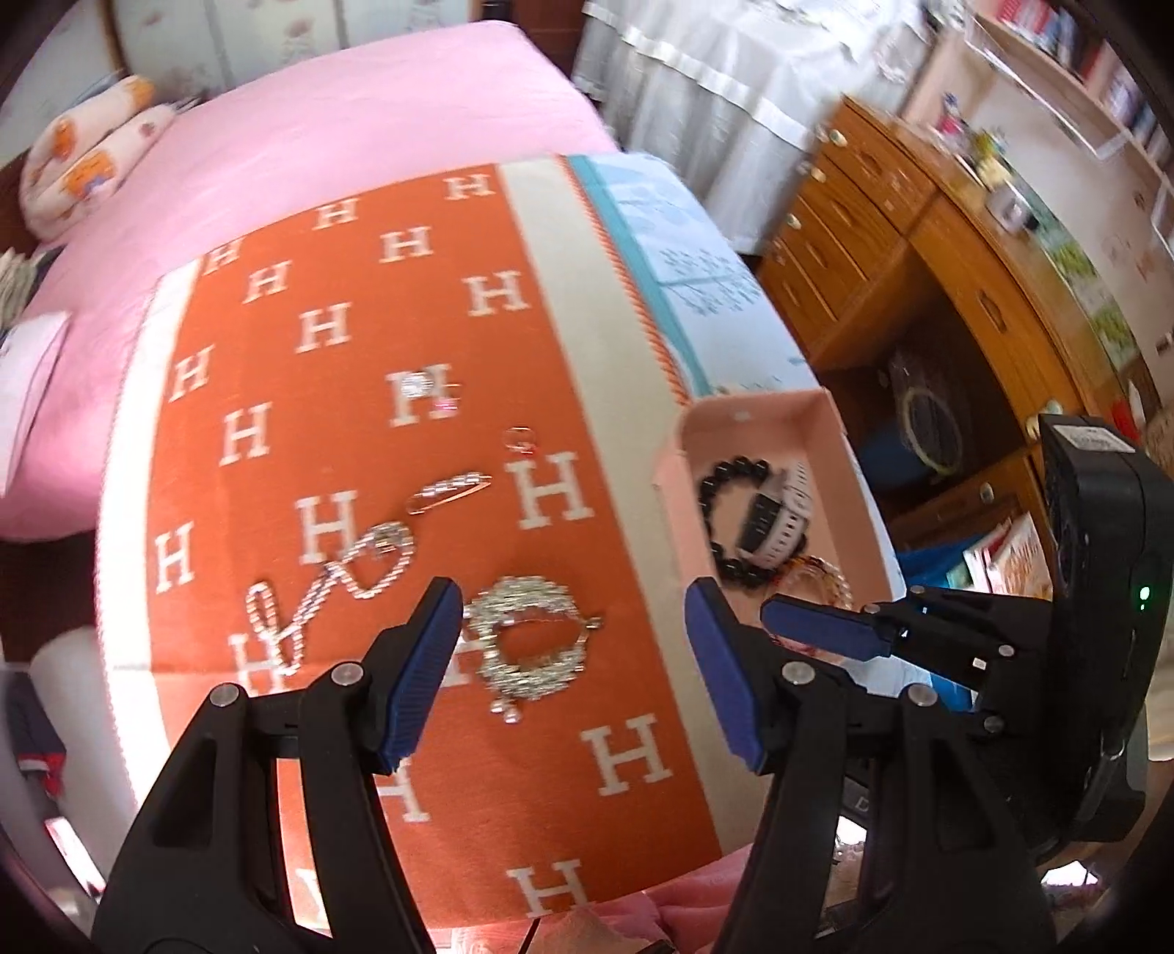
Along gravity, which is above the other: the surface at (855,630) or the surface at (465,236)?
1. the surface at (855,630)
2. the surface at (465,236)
1

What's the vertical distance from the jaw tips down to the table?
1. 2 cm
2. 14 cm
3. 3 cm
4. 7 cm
2

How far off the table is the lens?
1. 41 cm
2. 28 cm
2

